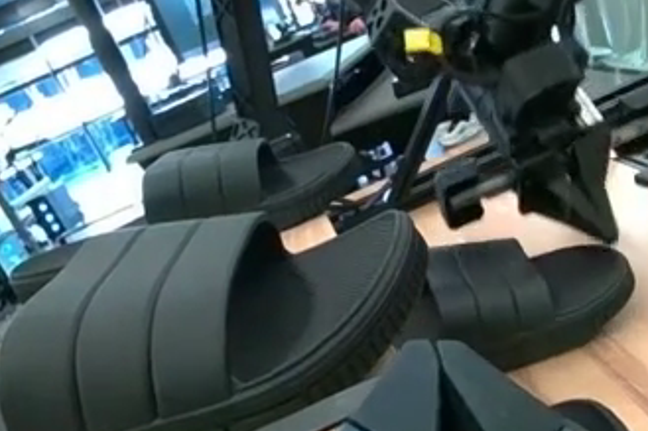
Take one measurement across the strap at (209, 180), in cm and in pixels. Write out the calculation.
Real size: about 7.1 cm
Edges: (144, 189), (261, 173)
Size in the image = sqrt((261 - 144)^2 + (189 - 173)^2) = 118 px
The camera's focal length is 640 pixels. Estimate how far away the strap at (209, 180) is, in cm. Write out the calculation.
Depth = focal length * real size / size in the image = 640 * 7.1 / 118 = 38.5 cm
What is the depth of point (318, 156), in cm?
44.0
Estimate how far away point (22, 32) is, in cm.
466.8
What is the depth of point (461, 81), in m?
0.510
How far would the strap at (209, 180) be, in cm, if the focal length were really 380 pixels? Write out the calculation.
Depth = focal length * real size / size in the image = 380 * 7.1 / 118 = 22.9 cm
